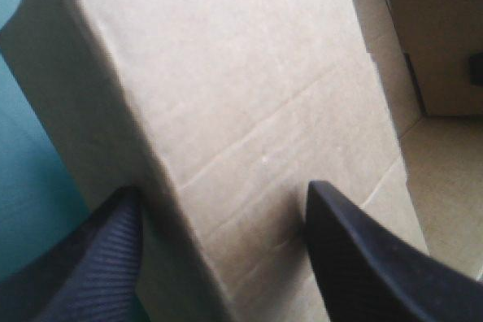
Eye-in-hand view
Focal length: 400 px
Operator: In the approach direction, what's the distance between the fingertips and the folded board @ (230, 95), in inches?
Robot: Approx. 0.4 inches
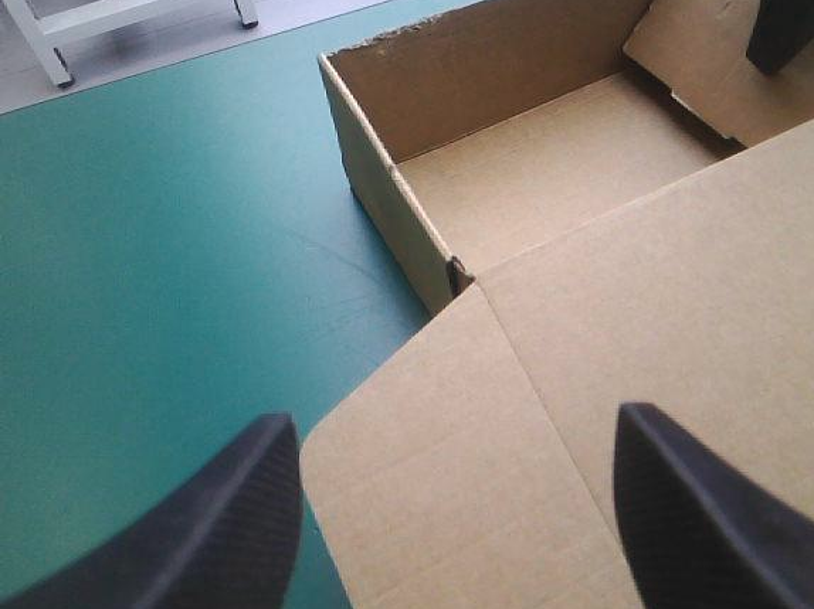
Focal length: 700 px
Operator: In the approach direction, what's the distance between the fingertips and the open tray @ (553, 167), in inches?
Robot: Approx. 14.1 inches
